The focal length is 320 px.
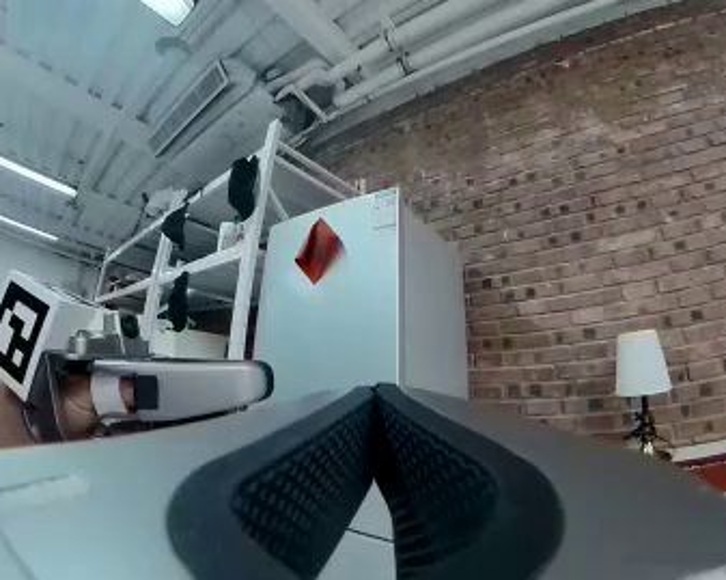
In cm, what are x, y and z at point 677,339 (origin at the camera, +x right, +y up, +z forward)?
(100.3, -20.3, 79.6)

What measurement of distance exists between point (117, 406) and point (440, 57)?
1.78 m

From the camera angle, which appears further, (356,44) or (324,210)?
(356,44)

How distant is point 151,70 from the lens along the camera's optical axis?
1897mm

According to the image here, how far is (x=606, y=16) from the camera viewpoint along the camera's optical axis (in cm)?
98.5

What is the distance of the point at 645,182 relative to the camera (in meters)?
0.91

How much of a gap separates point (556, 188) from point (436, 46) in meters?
0.93

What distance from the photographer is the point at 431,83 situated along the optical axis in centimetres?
160.3

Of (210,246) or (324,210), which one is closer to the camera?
(324,210)

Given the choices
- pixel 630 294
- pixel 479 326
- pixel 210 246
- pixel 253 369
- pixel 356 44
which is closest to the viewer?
pixel 253 369

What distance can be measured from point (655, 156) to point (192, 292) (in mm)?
2278

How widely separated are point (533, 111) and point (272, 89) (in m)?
1.60

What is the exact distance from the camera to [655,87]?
870 mm

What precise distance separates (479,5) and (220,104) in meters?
1.75

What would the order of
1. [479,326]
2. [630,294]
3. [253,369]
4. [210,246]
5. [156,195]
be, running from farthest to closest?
[156,195], [210,246], [479,326], [630,294], [253,369]

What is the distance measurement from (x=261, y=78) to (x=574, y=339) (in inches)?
93.99

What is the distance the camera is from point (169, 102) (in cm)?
227.2

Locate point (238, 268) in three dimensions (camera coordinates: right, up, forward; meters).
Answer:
(-0.503, 0.078, 1.271)

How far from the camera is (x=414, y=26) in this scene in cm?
119.3

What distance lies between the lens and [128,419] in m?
0.18

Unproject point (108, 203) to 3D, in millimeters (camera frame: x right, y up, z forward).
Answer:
(-3641, 1090, 3887)

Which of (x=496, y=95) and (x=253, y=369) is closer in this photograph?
(x=253, y=369)

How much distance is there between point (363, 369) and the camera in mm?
787
